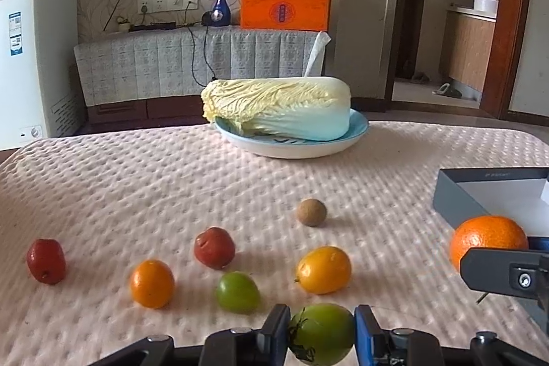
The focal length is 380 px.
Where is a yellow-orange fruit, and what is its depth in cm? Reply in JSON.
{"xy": [324, 269], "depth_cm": 24.8}
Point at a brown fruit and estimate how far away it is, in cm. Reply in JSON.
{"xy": [312, 212], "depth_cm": 32.2}
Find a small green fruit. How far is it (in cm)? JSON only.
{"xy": [236, 292], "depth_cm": 23.0}
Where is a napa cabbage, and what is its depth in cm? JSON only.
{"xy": [281, 107], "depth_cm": 44.4}
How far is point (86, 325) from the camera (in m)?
0.21
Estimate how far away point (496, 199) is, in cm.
38.0
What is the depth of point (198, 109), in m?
1.66
